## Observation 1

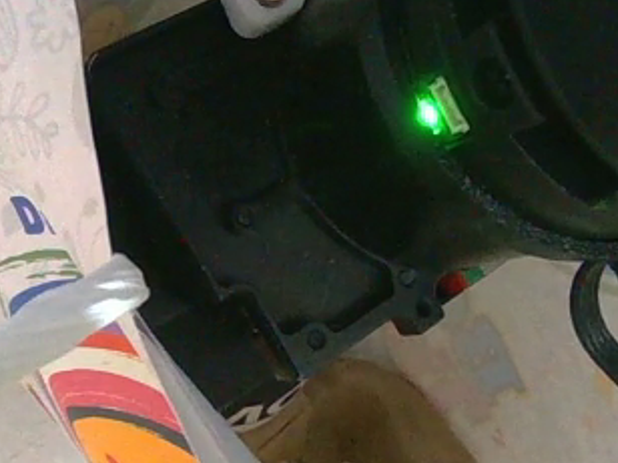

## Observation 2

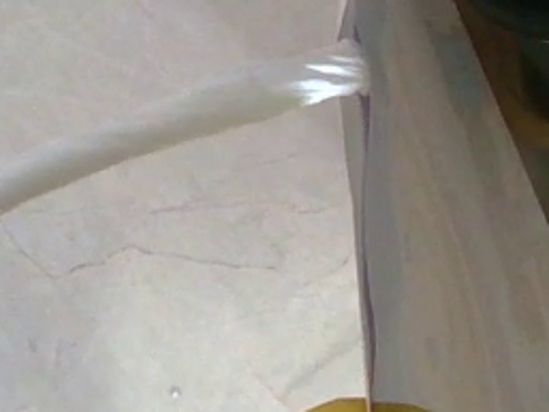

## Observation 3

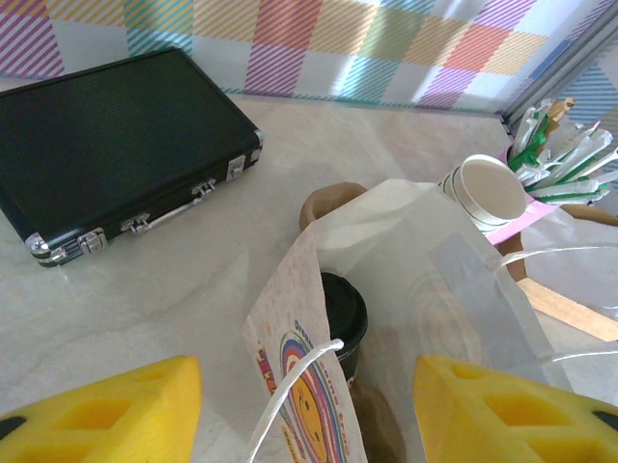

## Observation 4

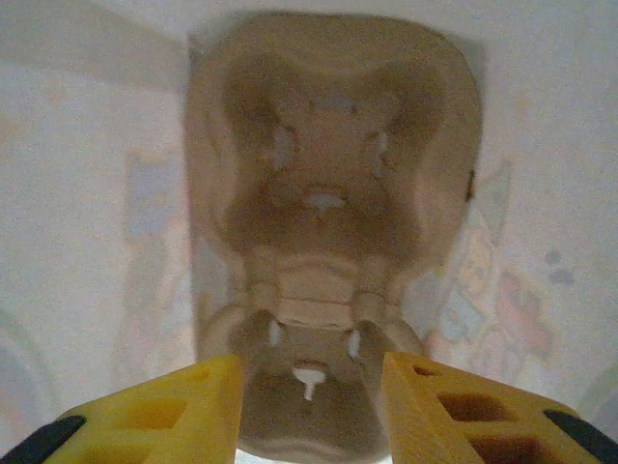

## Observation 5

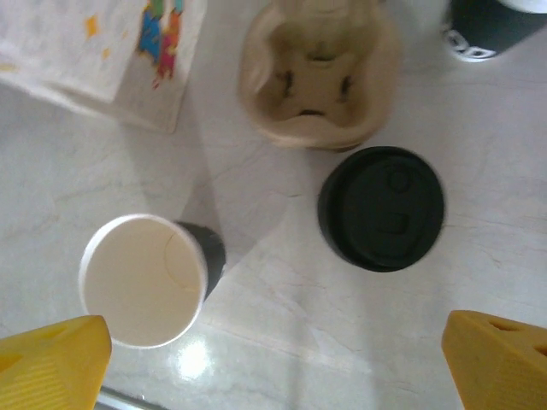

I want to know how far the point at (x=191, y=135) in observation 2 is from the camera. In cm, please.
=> 34.5 centimeters.
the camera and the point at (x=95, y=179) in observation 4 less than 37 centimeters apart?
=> Yes.
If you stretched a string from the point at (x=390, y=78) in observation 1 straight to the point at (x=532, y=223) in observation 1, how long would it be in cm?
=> 2.8 centimeters.
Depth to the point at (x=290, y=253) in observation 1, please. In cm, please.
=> 13.4 centimeters.
